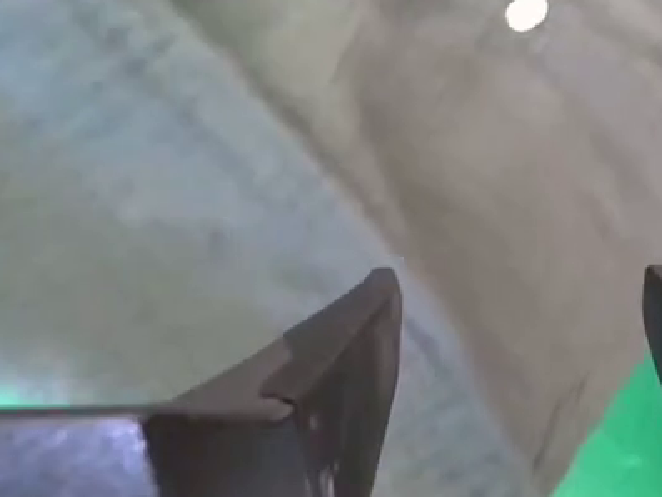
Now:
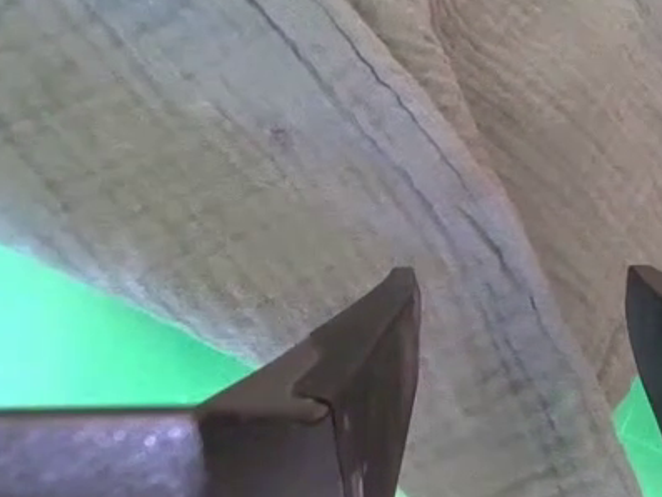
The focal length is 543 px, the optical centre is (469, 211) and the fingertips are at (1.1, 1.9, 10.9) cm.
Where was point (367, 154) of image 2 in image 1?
[302, 252]
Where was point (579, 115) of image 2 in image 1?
[510, 202]
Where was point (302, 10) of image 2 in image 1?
[237, 120]
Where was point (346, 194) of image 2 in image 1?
[279, 291]
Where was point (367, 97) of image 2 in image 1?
[303, 198]
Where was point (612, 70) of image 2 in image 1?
[542, 156]
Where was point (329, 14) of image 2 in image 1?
[262, 123]
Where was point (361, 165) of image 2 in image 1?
[295, 264]
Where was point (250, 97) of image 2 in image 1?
[187, 202]
